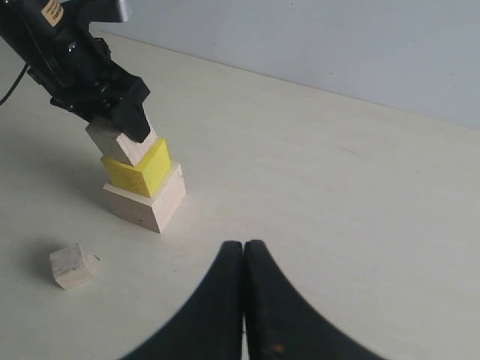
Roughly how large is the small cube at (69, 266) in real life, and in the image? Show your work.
Physical size ≈ 5.3 cm
Edge pixels: (62, 249), (77, 285)
Size in pixels = √((77 - 62)² + (285 - 249)²) = 39 px
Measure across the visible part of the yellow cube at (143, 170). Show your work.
Physical size ≈ 8.3 cm
Edge pixels: (112, 181), (171, 162)
Size in pixels = √((171 - 112)² + (181 - 162)²) = 62 px
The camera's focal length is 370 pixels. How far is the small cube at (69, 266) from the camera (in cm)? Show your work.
Distance = focal length × physical size / size in pixels = 370 × 5.3 / 39 = 50.3 cm
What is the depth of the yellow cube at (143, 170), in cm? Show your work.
Distance = focal length × physical size / size in pixels = 370 × 8.3 / 62 = 49.5 cm
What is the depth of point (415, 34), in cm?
60.6
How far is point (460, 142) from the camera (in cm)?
67.6
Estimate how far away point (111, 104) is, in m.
0.387
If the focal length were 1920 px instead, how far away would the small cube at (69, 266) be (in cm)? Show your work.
Distance = focal length × physical size / size in pixels = 1920 × 5.3 / 39 = 260.9 cm
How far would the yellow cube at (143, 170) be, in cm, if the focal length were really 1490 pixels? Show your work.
Distance = focal length × physical size / size in pixels = 1490 × 8.3 / 62 = 199.5 cm
